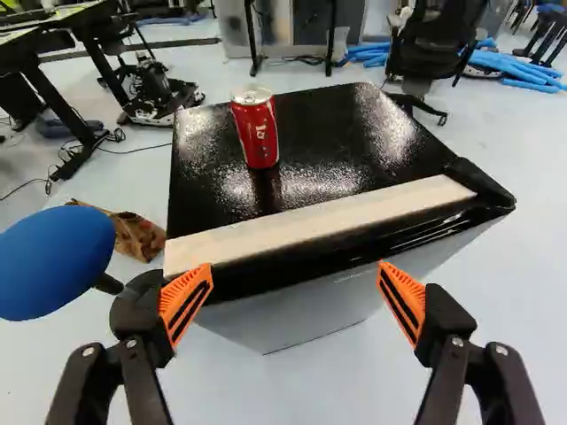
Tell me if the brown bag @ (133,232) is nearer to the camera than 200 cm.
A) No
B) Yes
B
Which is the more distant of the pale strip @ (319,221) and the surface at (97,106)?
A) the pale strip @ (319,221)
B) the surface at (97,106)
B
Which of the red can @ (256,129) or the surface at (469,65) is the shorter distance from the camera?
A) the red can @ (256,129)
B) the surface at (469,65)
A
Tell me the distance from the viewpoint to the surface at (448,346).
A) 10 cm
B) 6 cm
A
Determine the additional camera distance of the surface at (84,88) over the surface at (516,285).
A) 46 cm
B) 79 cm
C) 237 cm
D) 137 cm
D
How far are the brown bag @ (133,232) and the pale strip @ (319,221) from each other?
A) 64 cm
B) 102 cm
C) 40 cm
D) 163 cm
B
